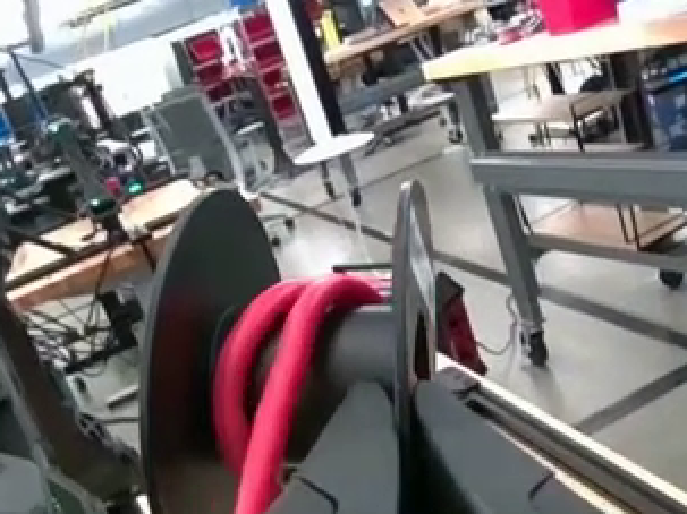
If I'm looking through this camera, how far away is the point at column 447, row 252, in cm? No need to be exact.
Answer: 364 cm.
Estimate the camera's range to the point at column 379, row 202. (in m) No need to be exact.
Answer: 4.78 m.
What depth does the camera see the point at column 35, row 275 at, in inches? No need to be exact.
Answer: 82 in.
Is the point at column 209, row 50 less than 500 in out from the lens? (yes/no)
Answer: Yes.
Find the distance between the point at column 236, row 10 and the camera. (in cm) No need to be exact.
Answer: 523 cm.
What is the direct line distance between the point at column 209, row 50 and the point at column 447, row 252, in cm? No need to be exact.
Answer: 256 cm.
